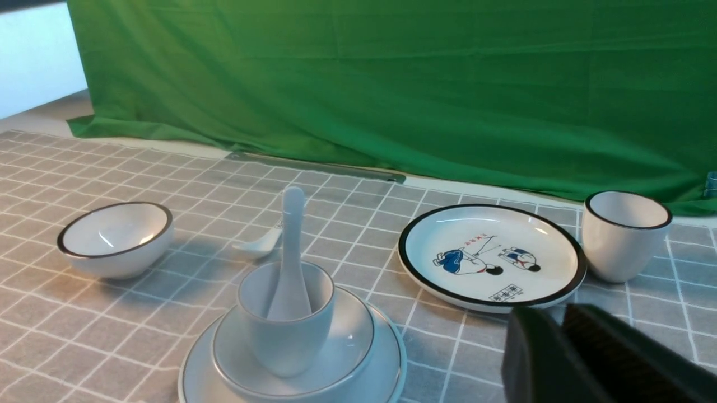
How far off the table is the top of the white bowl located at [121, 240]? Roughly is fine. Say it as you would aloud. Five centimetres.
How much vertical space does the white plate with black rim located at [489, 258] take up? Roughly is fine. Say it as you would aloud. Two centimetres.
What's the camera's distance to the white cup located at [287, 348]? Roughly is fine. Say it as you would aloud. Thirty-seven centimetres.
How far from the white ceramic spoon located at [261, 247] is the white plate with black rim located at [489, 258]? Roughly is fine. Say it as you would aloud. Twenty-five centimetres.
